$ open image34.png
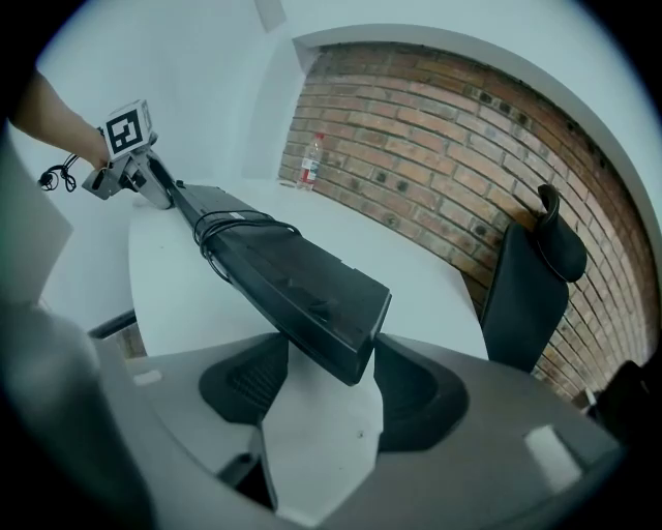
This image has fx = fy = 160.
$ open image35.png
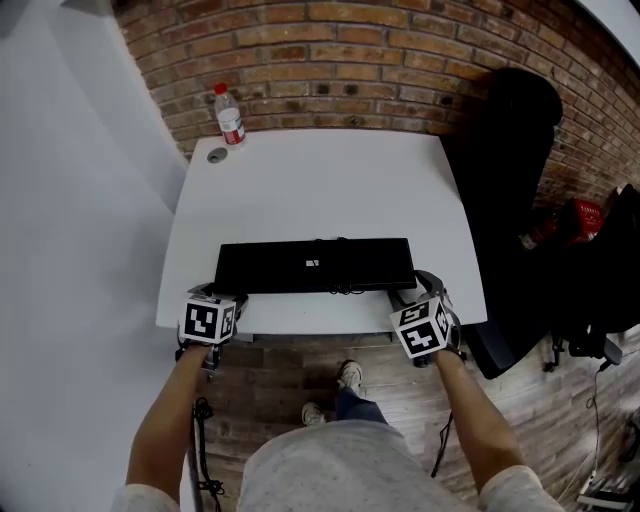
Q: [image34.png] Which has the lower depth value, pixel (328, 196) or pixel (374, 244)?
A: Pixel (374, 244)
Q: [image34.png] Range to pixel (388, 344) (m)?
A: 0.073 m
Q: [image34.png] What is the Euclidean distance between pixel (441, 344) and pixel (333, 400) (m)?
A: 0.153 m
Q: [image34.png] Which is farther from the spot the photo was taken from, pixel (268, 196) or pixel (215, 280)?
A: Pixel (268, 196)
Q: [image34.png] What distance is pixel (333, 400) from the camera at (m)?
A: 0.087 m
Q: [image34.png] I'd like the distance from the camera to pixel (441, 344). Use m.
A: 0.158 m
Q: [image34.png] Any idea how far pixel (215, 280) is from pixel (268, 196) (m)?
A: 0.346 m
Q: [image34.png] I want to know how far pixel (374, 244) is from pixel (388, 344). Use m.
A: 0.301 m
